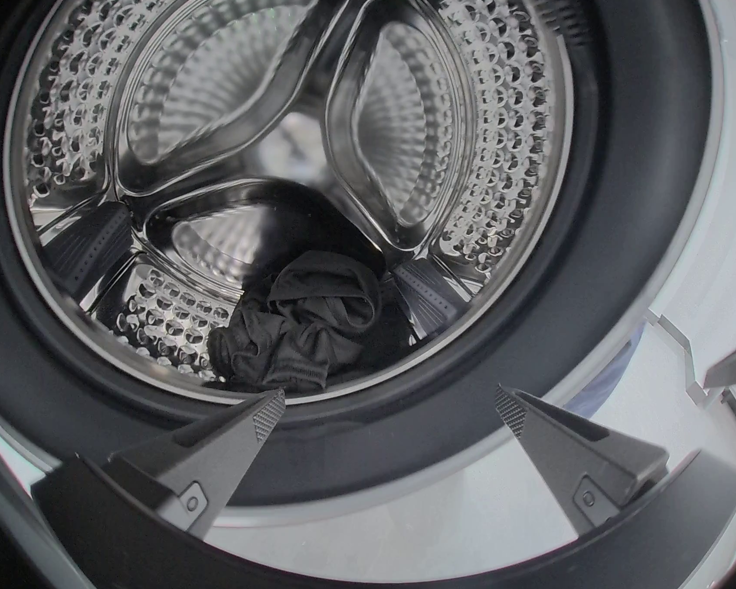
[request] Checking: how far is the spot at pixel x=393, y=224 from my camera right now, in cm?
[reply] 34.1 cm.
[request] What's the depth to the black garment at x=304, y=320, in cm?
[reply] 20.0 cm.
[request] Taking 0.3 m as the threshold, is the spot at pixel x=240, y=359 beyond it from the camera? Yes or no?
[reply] No.
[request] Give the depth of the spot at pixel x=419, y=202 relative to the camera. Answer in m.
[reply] 0.330 m.
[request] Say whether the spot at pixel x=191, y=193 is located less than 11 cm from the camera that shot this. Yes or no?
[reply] No.
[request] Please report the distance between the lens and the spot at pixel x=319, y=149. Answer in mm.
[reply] 226 mm.
